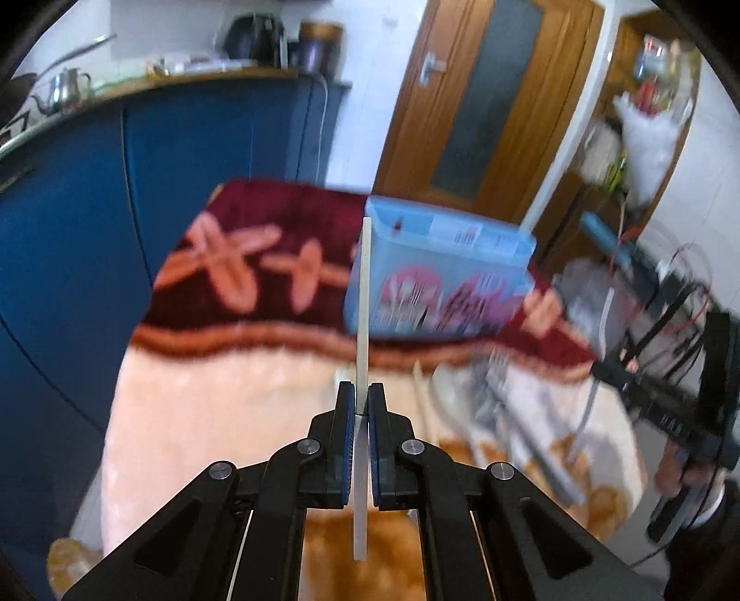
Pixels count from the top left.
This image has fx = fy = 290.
Operator: what is distance of pixel [200, 430] to the camera
In inches, please.
Robot: 6.6 in
Operator: Along the viewing direction, how far away is the blue utensil box located at [444, 278] (inches)?
Robot: 9.0 in
Operator: Work out how far pixel [337, 351] is from the camera's viewpoint. In inches, please.
Robot: 9.6 in
Operator: In terms of depth, which comes first from the camera: pixel [449, 113] or pixel [434, 405]?
Robot: pixel [434, 405]
Operator: Which is nearer to us in this shot, pixel [562, 137] or pixel [230, 155]?
Robot: pixel [230, 155]
Operator: What's the range from the camera to pixel [195, 458] (inches)?
Robot: 6.1 in
